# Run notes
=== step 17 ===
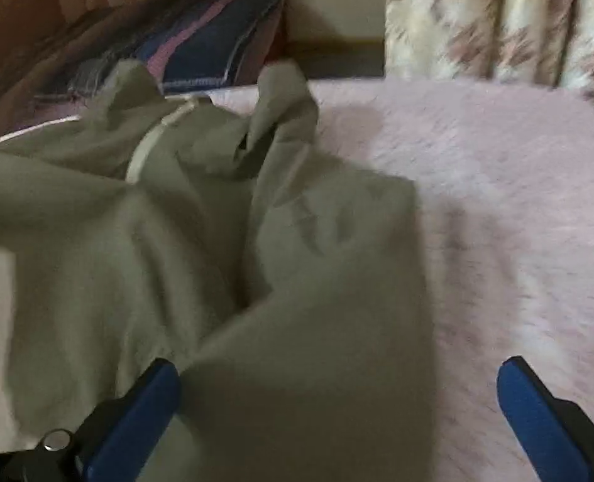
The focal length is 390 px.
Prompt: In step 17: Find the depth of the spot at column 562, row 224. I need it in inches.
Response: about 9.2 inches

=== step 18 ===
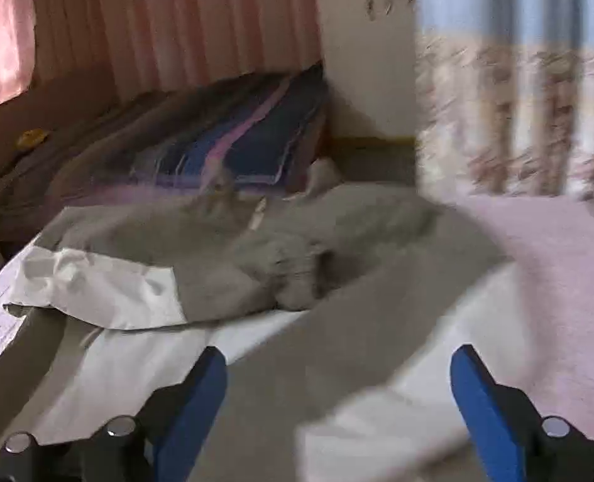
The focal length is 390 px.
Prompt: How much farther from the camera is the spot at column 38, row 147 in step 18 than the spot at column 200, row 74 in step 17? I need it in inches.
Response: 43.8 inches

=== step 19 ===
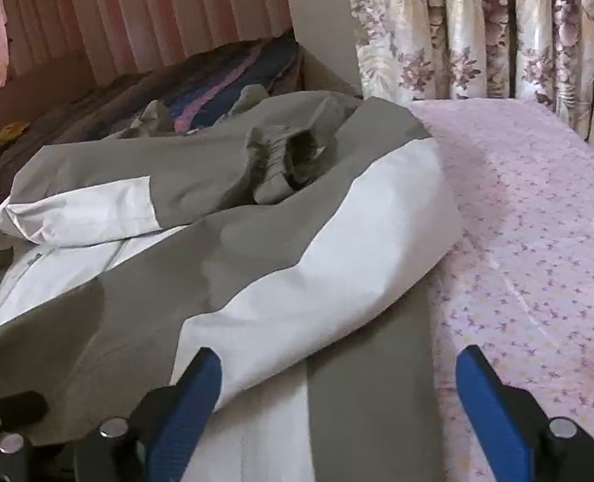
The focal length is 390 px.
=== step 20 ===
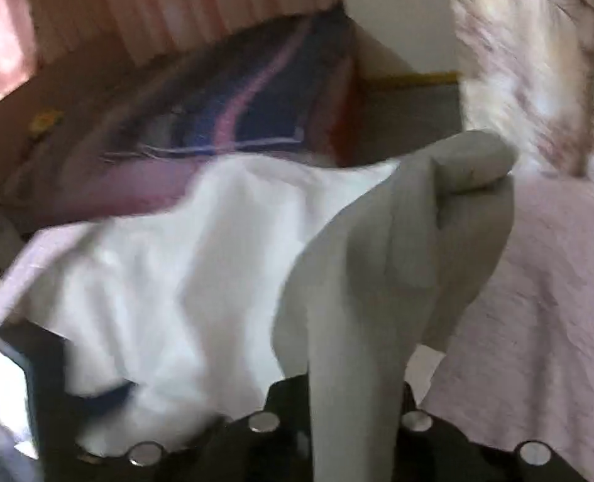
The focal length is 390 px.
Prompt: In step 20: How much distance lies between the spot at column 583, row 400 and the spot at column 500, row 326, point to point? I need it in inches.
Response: about 3.2 inches

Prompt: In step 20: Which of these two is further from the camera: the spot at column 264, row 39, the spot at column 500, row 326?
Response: the spot at column 264, row 39

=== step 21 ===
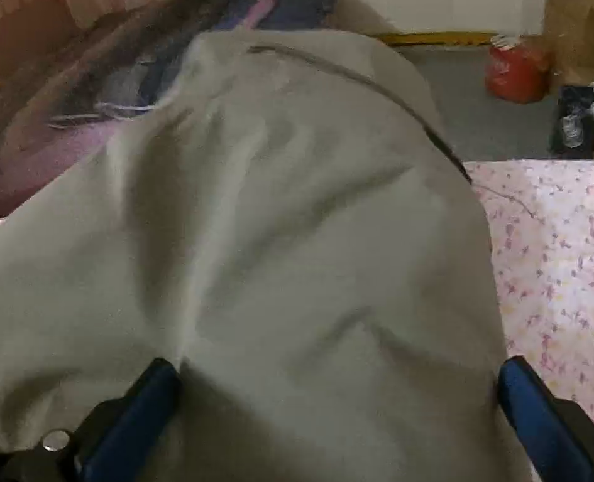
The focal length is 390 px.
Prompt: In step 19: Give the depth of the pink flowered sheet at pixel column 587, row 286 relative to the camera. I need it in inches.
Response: about 7.6 inches

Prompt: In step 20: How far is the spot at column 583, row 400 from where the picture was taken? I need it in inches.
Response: about 7.0 inches

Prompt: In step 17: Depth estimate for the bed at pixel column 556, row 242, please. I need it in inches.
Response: about 8.8 inches

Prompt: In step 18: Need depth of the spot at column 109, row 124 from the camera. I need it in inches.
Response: about 94.0 inches

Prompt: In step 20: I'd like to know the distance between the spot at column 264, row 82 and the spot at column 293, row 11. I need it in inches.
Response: about 66.6 inches

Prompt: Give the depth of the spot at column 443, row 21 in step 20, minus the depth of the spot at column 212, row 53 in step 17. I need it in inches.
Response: 30.0 inches

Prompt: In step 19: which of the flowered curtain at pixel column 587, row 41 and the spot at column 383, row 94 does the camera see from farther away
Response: the spot at column 383, row 94

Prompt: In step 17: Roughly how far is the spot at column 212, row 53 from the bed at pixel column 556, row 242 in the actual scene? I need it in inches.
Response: about 48.3 inches

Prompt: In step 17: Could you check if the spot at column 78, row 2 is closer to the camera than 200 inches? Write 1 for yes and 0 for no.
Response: 1

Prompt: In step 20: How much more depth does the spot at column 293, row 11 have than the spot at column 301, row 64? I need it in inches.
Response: about 45.3 inches

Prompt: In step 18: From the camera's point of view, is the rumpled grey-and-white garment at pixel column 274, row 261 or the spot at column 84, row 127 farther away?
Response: the spot at column 84, row 127

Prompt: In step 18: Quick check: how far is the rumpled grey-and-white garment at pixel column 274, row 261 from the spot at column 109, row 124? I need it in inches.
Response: about 99.1 inches

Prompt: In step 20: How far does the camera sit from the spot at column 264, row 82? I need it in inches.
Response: about 56.0 inches

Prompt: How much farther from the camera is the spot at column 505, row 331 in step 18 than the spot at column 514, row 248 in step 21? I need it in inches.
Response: 3.1 inches

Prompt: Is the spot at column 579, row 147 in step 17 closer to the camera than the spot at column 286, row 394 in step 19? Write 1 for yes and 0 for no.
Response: 0

